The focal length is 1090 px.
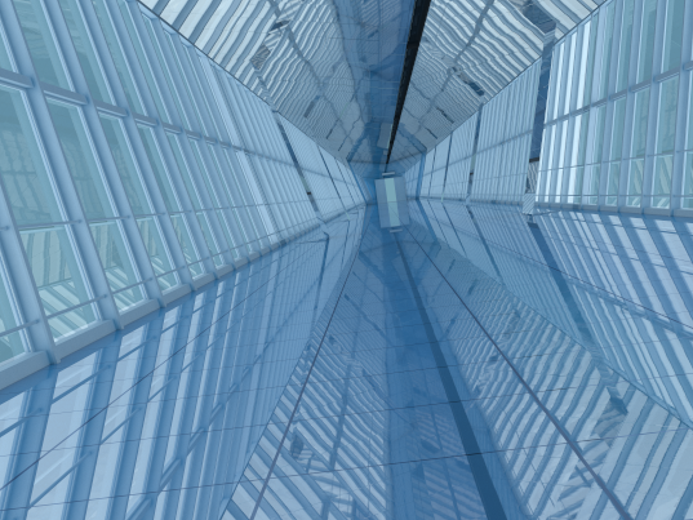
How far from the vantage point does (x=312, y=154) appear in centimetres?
4577

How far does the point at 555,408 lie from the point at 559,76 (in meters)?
22.6

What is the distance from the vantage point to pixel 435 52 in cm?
2412

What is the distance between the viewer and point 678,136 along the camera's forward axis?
1801 centimetres

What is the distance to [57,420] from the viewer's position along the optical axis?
5902mm

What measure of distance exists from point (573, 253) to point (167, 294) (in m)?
4.44

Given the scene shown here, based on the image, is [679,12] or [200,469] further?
[679,12]

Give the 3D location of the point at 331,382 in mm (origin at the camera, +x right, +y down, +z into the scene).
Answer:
(-80, 558, 5990)

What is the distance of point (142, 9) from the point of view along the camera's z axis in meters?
19.1

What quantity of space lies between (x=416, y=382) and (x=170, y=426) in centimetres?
115

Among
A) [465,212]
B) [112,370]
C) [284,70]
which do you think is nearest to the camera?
[112,370]

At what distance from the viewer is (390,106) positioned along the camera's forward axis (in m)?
37.6

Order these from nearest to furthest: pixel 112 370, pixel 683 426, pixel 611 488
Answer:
1. pixel 611 488
2. pixel 683 426
3. pixel 112 370

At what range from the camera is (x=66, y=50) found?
40.1 feet

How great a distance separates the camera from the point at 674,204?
18.1 metres

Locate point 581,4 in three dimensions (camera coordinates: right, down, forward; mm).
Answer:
(5244, -5368, 24092)

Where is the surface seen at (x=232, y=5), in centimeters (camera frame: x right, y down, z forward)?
(-190, -403, 1816)

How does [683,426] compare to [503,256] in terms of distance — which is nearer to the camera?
[683,426]

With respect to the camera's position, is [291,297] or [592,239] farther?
[592,239]

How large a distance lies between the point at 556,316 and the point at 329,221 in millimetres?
38521

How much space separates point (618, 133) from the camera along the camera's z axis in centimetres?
3647

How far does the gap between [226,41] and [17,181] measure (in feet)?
19.5

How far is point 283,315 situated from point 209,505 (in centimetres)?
589
